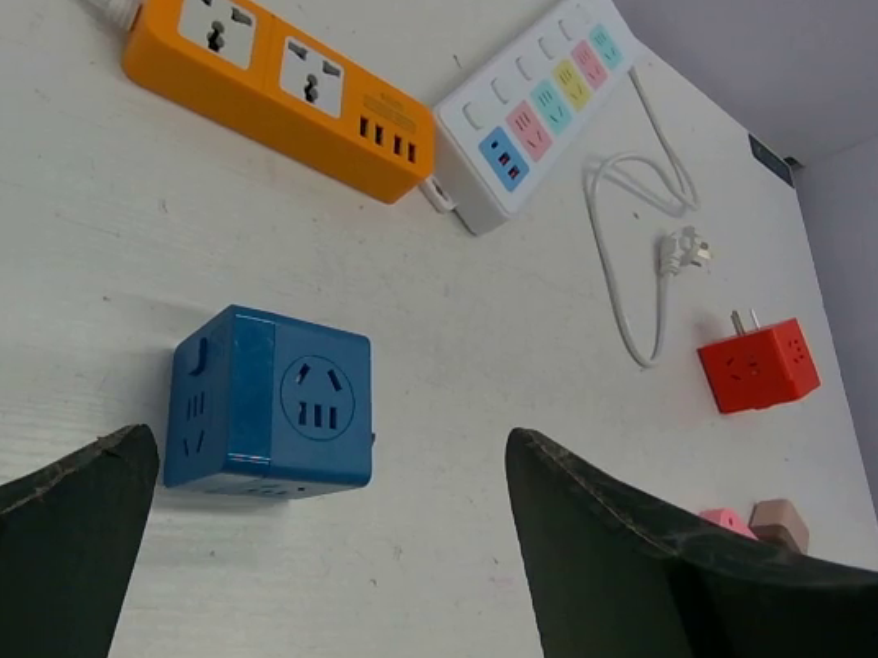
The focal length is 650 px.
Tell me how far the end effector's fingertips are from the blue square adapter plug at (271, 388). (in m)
0.077 metres
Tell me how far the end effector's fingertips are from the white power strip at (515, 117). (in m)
0.328 metres
